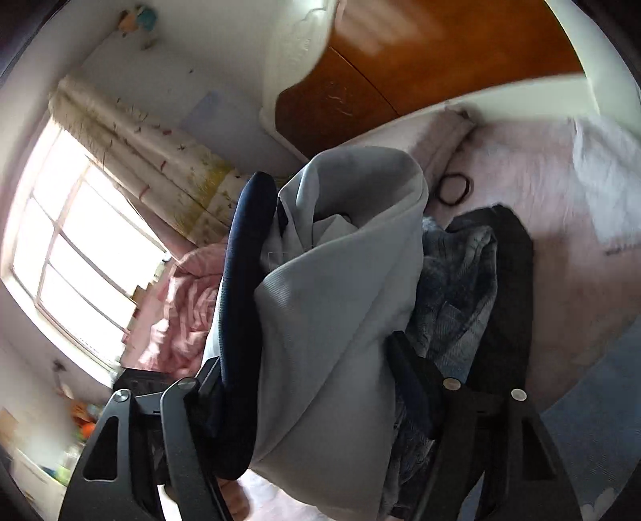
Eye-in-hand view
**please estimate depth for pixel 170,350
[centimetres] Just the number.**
81.2

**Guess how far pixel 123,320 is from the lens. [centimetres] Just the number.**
133.2

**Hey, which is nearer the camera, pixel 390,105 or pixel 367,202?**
pixel 367,202

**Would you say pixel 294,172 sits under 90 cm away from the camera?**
no

